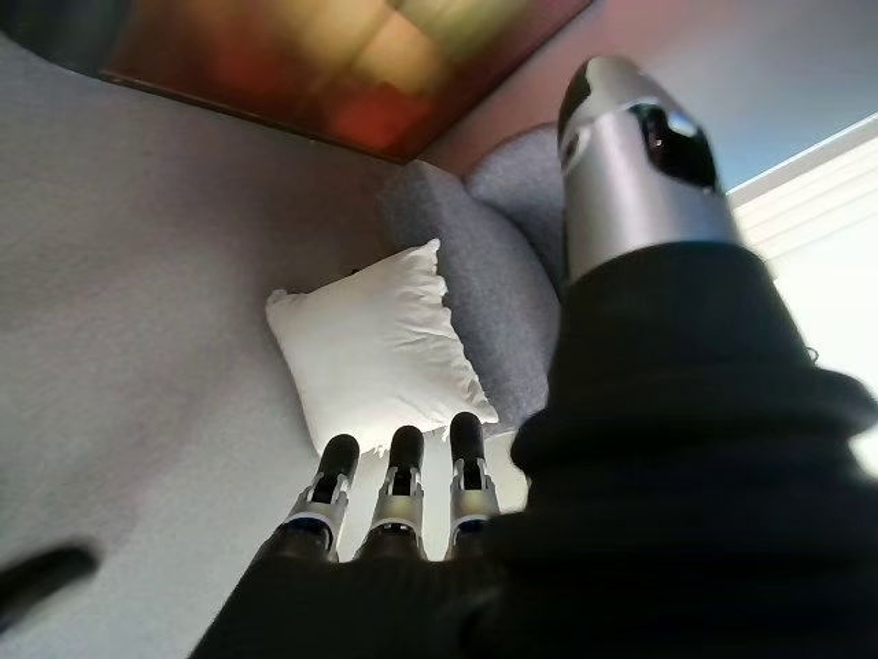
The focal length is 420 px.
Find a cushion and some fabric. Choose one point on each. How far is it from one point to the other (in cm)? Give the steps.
Cushion: pixel (371, 343), depth ≈ 80.1 cm
Fabric: pixel (501, 298), depth ≈ 94.3 cm
Gap in the image plane ≈ 28.8 cm
Depth gap = 94.3 − 80.1 = 14.2 cm
Total distance = √(gap in the image plane² + depth gap²) = √(28.8² + 14.2²) = 32.1 cm
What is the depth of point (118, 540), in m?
0.60
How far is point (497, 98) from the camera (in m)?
1.57
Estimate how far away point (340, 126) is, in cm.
137.9
